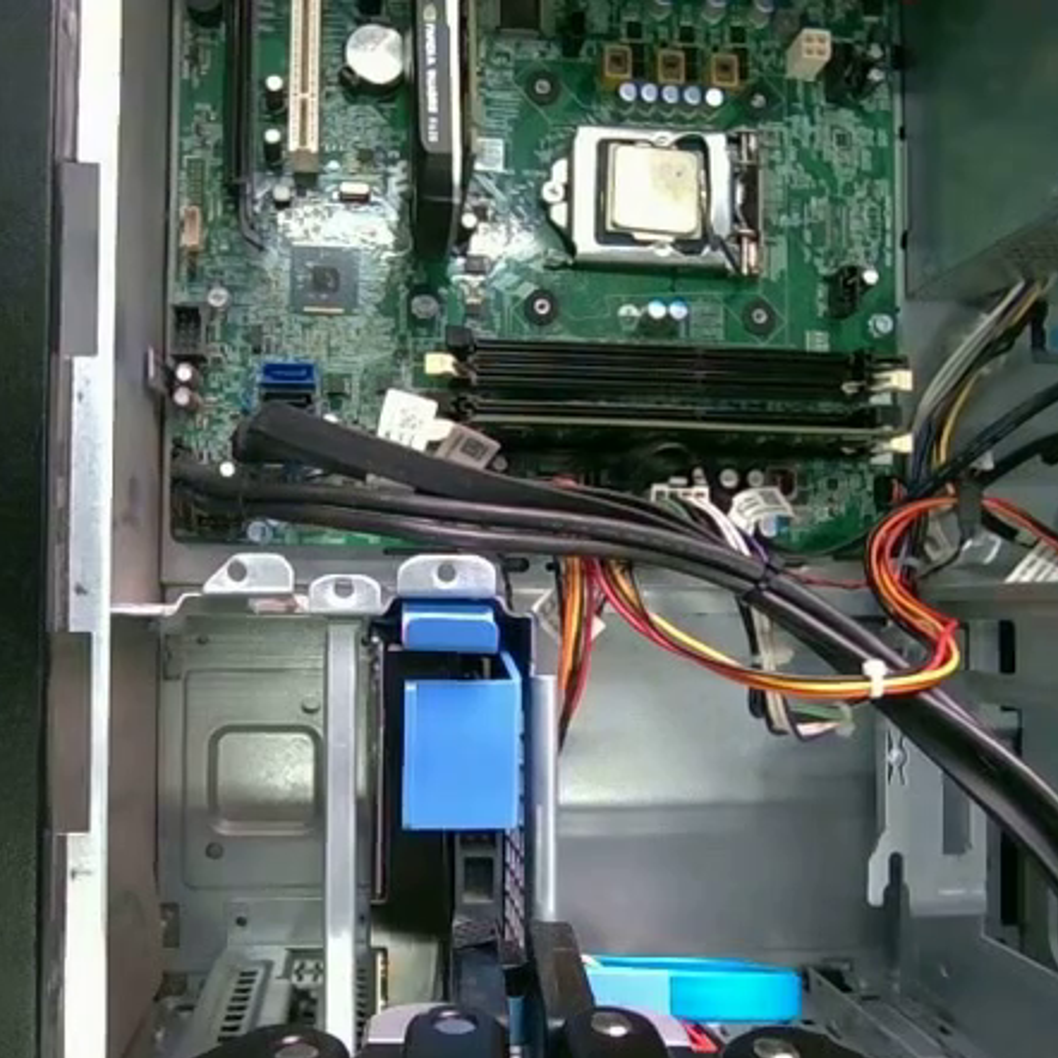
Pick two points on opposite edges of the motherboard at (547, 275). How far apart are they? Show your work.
Actual size: about 24.4 cm
Opposite edges: (171, 275), (894, 275)
Size in pixels = 894 - 171 = 723 px
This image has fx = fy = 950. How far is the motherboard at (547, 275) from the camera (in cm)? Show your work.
Distance from the camera = focal length * actual size / size in pixels = 950 * 24.4 / 723 = 32.1 cm
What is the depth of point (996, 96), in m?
0.286
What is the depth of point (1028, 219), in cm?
27.3
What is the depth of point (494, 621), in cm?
16.4
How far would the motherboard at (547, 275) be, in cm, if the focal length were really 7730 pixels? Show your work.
Distance from the camera = focal length * actual size / size in pixels = 7730 * 24.4 / 723 = 260.9 cm
